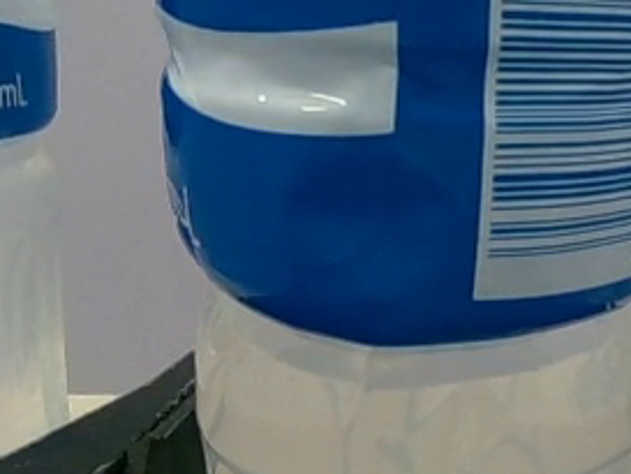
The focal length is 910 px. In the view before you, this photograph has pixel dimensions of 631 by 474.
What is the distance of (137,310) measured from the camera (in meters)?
0.425

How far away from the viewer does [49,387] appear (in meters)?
0.193

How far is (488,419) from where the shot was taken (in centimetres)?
8.8

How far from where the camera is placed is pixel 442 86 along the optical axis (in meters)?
0.076

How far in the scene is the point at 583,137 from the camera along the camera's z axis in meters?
0.079

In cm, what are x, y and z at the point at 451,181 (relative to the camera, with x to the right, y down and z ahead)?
(1.2, -0.5, 7.8)

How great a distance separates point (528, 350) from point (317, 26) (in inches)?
1.43

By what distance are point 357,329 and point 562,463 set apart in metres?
0.027

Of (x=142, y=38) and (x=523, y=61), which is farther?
(x=142, y=38)

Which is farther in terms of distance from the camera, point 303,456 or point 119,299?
point 119,299

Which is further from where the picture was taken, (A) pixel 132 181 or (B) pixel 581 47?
(A) pixel 132 181

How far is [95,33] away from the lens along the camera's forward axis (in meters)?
0.392

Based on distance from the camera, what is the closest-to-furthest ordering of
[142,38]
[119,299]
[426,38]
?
[426,38] → [142,38] → [119,299]

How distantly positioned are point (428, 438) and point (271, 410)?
0.016 metres

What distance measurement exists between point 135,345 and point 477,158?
368mm

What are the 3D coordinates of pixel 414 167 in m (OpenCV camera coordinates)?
(0.009, -0.006, 0.078)

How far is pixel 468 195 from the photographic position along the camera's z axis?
79mm

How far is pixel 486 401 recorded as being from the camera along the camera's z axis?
0.287 ft

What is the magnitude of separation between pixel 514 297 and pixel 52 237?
12.8cm

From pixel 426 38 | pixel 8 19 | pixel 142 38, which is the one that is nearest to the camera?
pixel 426 38

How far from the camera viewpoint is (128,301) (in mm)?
424

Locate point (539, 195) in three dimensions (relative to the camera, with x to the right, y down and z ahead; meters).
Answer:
(0.020, -0.004, 0.079)

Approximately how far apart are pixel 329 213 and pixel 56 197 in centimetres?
12.0
